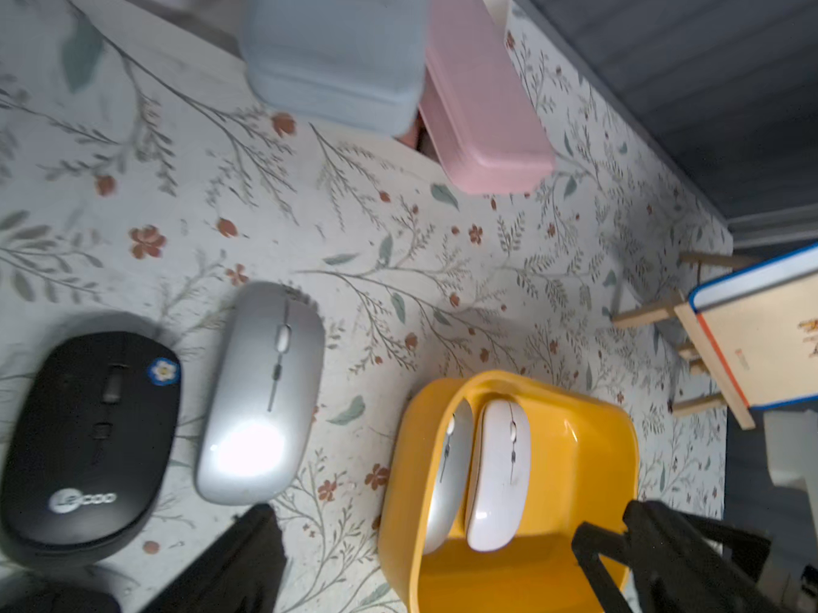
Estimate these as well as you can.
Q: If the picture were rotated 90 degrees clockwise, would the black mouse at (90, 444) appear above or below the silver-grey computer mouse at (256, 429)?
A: above
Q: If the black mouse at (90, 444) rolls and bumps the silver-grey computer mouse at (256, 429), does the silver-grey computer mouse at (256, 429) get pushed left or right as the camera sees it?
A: right
